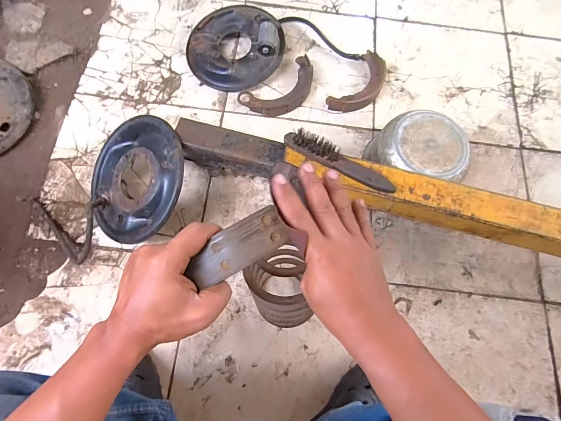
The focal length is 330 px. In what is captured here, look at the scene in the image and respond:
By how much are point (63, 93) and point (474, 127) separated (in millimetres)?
1098

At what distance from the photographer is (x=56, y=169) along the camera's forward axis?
0.800 metres

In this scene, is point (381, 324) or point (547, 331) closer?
point (381, 324)

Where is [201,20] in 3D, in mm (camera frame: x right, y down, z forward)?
(-225, -538, 941)

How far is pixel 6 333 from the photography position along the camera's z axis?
0.666m

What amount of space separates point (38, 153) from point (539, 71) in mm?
1372

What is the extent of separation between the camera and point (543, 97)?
3.083 ft

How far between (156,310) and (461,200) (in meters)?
0.605

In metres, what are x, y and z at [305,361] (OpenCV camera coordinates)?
(0.052, 0.317, 0.688)

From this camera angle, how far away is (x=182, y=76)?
2.983 feet

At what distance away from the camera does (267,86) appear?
35.83 inches

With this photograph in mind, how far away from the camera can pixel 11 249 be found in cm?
73.1

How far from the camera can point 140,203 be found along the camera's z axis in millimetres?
695

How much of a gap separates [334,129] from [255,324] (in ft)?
1.744

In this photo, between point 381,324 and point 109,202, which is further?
point 109,202

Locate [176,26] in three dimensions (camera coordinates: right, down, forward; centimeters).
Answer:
(-30.1, -52.8, 95.5)

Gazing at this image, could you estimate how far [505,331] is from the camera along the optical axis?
0.733m

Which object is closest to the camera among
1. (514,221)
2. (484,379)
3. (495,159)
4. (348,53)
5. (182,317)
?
(182,317)

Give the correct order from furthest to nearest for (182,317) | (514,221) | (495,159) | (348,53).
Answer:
(348,53) → (495,159) → (514,221) → (182,317)

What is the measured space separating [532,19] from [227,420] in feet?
4.494

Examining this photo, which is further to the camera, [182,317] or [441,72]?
[441,72]

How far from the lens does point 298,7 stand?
39.58 inches

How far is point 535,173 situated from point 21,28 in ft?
4.678
